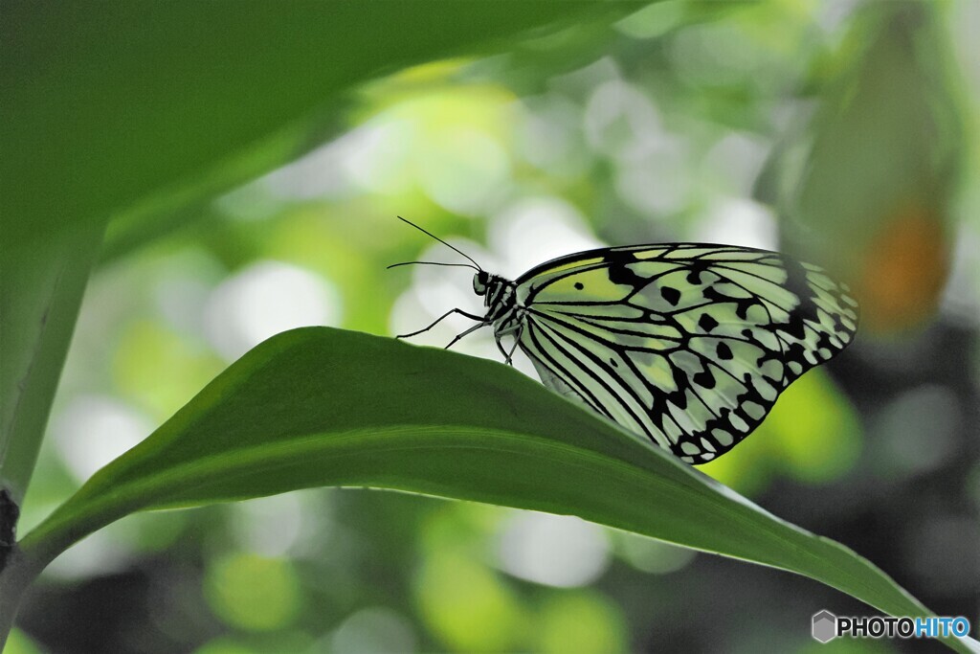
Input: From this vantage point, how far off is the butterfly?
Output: 22.6cm.
